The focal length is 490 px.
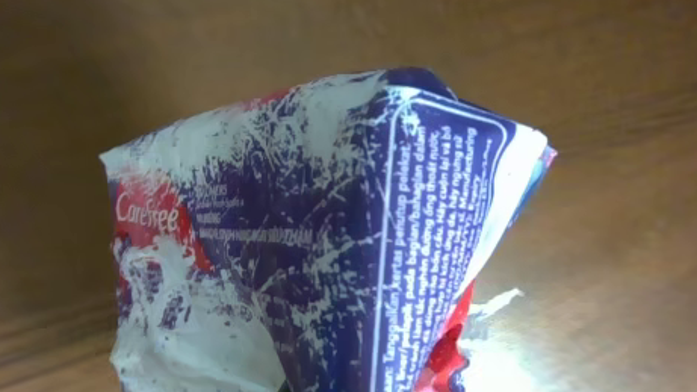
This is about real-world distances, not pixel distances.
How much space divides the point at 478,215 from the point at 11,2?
0.235 meters

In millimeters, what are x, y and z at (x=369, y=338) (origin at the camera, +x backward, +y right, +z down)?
(-65, 3, 19)

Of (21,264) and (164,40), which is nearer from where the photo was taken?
(21,264)

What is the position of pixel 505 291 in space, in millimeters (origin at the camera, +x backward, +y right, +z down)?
(-298, 95, 58)

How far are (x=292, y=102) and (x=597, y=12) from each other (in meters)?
0.315

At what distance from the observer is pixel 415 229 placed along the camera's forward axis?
0.218ft

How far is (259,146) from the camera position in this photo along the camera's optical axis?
0.295 feet

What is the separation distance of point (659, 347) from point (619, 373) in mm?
39

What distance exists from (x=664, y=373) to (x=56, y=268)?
1.267ft

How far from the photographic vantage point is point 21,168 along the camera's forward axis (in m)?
0.211

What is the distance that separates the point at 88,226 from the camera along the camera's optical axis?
0.220 meters

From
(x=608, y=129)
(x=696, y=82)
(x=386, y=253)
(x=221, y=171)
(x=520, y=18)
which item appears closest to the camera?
(x=386, y=253)

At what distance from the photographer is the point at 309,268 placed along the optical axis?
70 mm

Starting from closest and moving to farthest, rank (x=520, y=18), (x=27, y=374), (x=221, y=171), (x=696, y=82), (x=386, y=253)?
(x=386, y=253) < (x=221, y=171) < (x=27, y=374) < (x=520, y=18) < (x=696, y=82)

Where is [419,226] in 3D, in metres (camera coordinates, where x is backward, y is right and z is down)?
(-0.067, 0.010, 0.004)

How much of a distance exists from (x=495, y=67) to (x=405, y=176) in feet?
0.842

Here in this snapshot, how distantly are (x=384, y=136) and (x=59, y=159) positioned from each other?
0.203 metres

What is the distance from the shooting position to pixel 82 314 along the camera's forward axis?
0.716 feet

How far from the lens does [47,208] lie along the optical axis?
0.704 feet

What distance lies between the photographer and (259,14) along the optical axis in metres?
0.250

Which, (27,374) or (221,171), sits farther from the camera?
(27,374)

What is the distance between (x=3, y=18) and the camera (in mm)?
211
